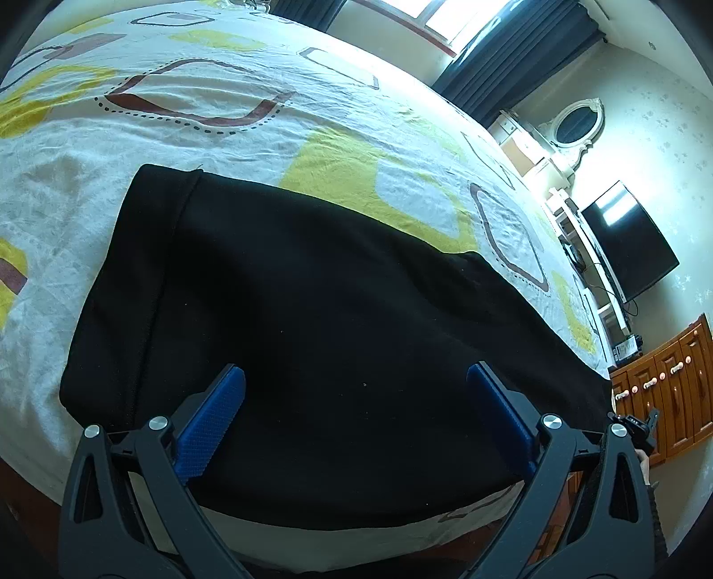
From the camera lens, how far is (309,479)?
0.094 m

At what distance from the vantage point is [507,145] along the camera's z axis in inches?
82.49

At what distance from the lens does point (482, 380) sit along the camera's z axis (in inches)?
3.66

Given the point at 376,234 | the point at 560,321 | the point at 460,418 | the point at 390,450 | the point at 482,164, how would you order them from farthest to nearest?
1. the point at 482,164
2. the point at 560,321
3. the point at 376,234
4. the point at 460,418
5. the point at 390,450

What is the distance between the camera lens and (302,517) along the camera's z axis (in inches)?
3.36

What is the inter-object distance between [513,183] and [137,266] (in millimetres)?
1057

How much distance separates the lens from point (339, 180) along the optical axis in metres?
0.250

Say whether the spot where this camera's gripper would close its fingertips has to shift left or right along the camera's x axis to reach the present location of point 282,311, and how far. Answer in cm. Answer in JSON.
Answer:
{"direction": "left", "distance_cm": 3.3}

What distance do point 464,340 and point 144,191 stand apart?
0.808 feet

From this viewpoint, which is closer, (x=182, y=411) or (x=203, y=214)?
(x=182, y=411)

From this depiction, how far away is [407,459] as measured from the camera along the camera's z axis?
117 mm

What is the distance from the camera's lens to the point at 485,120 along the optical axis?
238.5 cm

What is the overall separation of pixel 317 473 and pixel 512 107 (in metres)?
3.423

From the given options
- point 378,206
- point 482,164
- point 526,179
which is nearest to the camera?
point 378,206

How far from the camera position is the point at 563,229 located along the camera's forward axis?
1571 millimetres

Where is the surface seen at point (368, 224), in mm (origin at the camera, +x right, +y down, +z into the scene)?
(9, -47, 197)

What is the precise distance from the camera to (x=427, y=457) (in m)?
0.122

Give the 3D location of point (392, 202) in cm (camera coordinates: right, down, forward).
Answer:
(3.9, -9.1, 27.9)

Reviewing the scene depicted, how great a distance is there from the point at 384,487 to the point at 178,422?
0.095m

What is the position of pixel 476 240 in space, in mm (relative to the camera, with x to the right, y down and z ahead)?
(165, -66, 350)

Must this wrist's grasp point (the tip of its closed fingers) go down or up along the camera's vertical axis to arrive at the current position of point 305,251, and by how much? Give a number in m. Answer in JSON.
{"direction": "up", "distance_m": 0.055}

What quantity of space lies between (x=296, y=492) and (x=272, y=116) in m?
0.335

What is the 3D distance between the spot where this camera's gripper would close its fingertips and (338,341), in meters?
0.012

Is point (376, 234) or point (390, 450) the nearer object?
point (390, 450)

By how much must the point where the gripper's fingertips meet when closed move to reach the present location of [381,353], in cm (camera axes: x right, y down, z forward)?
(1.3, -0.1, 1.0)

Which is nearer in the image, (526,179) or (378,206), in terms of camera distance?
(378,206)

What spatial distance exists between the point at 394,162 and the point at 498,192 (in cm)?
40.2
